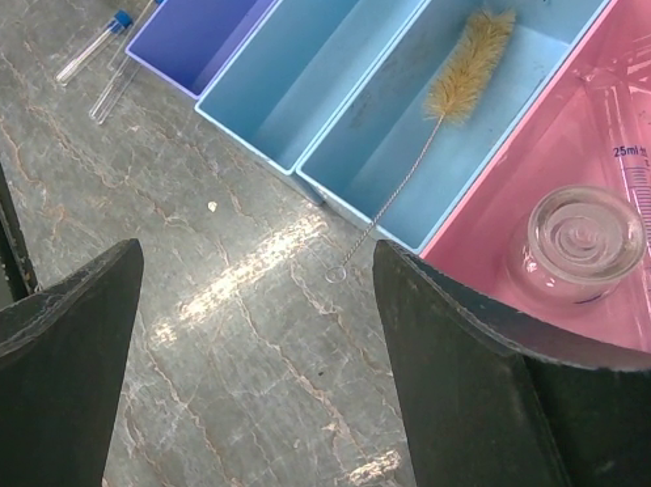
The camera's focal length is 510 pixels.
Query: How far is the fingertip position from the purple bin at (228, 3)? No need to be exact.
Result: 27 centimeters
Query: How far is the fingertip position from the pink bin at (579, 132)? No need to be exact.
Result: 23 centimeters
